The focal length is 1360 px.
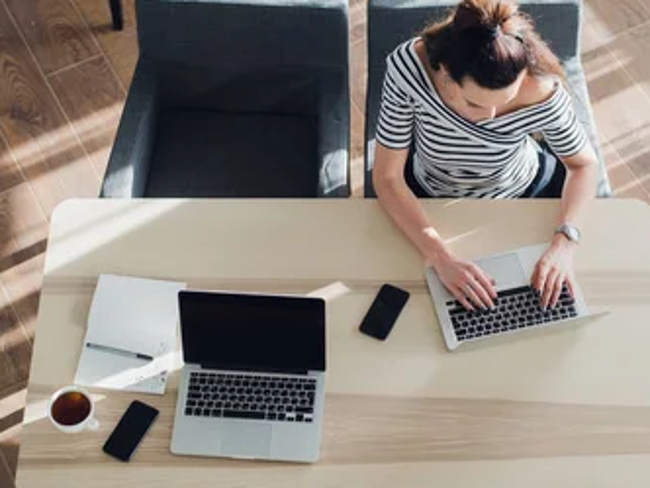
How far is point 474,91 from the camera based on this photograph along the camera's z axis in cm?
259

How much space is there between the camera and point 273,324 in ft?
8.35

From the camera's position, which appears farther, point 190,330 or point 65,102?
point 65,102

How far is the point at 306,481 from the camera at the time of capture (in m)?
2.50

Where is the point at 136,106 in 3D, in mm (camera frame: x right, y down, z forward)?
(-448, -325, 3220)

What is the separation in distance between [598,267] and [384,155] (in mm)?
500

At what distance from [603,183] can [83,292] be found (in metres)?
1.19

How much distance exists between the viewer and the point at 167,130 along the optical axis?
11.0ft

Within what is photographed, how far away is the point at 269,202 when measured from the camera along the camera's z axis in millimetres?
2839

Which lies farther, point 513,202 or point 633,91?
point 633,91

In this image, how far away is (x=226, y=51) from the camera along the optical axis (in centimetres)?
322

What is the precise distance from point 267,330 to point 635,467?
2.38 feet

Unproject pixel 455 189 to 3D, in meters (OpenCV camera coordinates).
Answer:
(0.29, -0.12, 3.02)

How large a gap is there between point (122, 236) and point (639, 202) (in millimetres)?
1075

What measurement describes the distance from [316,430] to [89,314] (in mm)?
516

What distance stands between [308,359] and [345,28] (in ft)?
3.09

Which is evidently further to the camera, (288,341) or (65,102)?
(65,102)

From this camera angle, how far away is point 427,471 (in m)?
2.50

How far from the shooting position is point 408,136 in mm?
2855

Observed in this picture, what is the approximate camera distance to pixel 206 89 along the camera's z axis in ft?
10.9

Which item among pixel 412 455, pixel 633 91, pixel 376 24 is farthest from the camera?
pixel 633 91

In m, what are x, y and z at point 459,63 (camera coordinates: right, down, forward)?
(0.25, -0.34, 2.56)

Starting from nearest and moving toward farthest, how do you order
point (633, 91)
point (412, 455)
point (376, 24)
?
point (412, 455) → point (376, 24) → point (633, 91)
